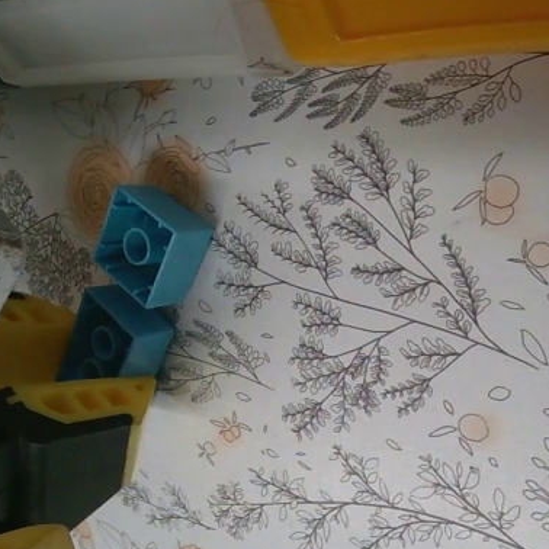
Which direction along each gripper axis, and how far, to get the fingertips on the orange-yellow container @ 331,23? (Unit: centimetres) right: 0.2, then up: 8.1, then forward: 7.8
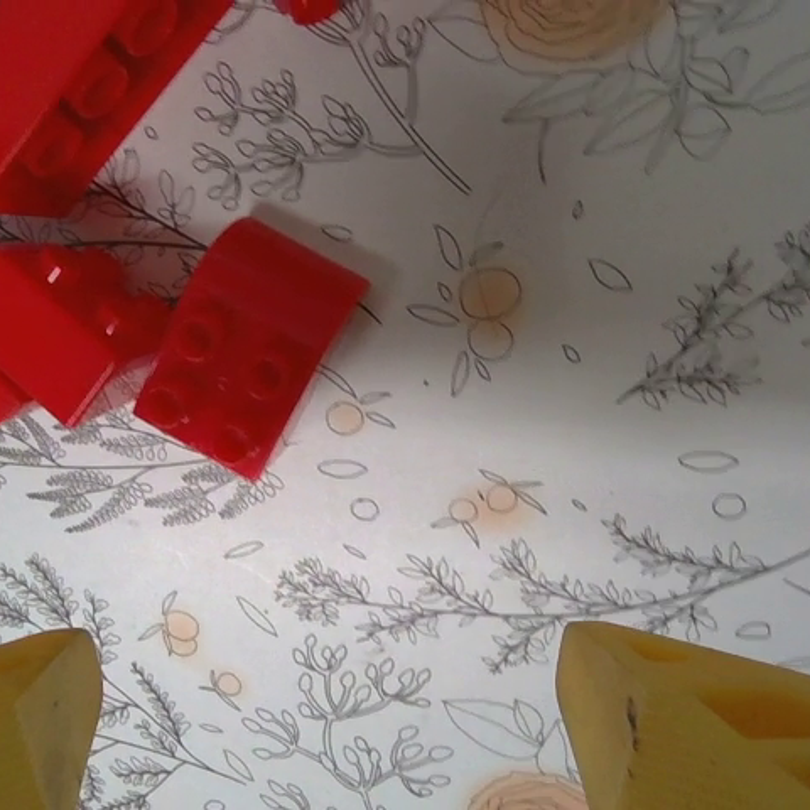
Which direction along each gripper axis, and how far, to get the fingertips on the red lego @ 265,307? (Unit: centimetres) left: 1.2, then up: 3.3, then forward: 6.0
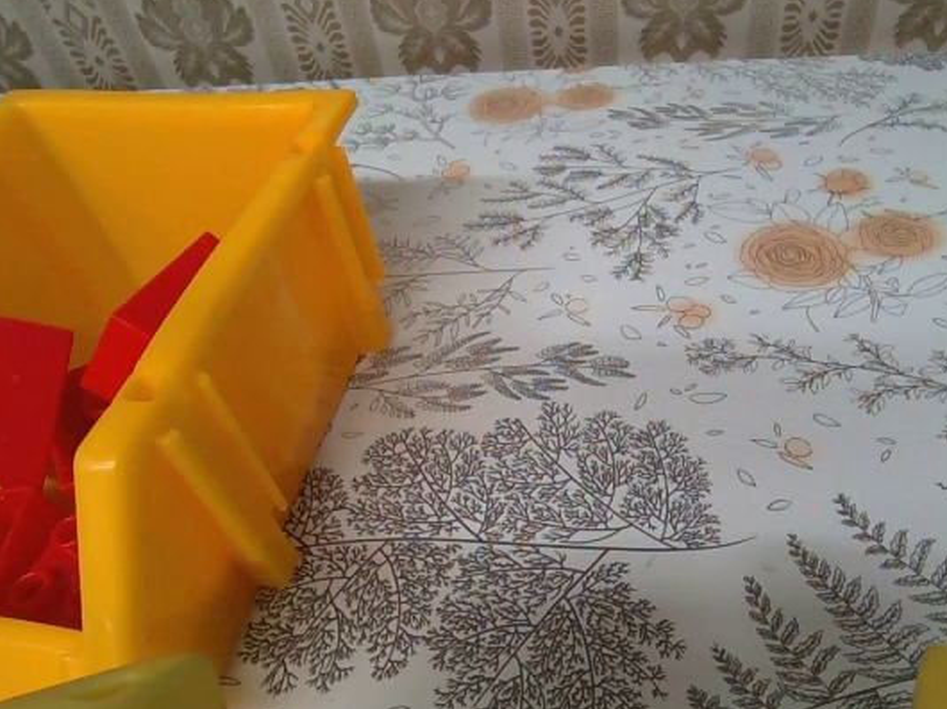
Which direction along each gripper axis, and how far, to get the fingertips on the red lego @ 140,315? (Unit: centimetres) left: 11.3, then up: 1.8, then forward: 11.1
